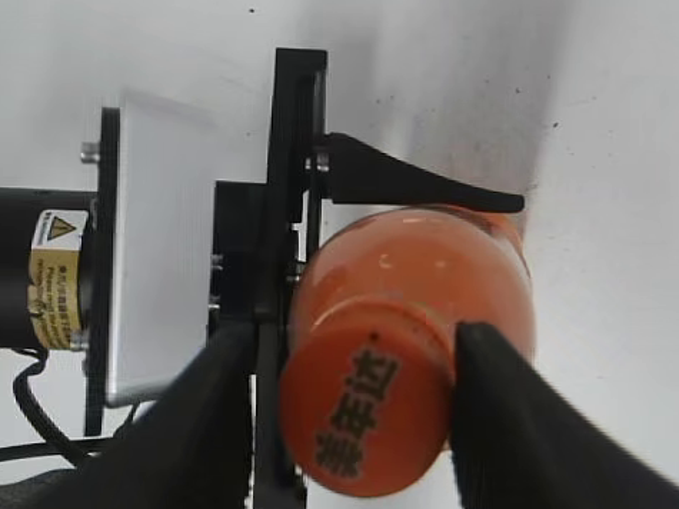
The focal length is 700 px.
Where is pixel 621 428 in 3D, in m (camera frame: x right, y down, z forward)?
(0.139, 0.086, 0.348)

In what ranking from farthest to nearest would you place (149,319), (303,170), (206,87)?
1. (206,87)
2. (303,170)
3. (149,319)

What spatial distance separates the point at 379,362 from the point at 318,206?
4.96 inches

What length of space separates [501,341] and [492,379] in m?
0.013

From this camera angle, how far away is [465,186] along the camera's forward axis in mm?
236

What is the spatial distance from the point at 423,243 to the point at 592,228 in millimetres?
206

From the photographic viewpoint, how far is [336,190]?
229 millimetres

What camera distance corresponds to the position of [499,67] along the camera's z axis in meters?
0.332

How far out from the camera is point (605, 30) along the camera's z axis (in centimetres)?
32.0

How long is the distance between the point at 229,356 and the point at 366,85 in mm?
264

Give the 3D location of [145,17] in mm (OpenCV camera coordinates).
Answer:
(-101, -123, 365)

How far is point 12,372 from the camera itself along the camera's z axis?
411 millimetres

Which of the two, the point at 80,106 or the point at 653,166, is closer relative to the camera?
the point at 653,166

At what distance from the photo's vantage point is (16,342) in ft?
0.772

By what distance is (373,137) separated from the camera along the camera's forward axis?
350 mm

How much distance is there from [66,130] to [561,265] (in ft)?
0.886

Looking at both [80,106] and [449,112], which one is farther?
[80,106]

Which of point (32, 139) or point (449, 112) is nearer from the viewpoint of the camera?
point (449, 112)

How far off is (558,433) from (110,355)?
105 millimetres

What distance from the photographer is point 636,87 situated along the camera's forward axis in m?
0.321

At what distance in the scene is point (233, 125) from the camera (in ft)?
1.196

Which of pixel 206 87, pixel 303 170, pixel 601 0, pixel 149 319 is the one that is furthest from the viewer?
pixel 206 87

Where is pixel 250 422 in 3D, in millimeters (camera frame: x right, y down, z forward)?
(-15, 28, 117)
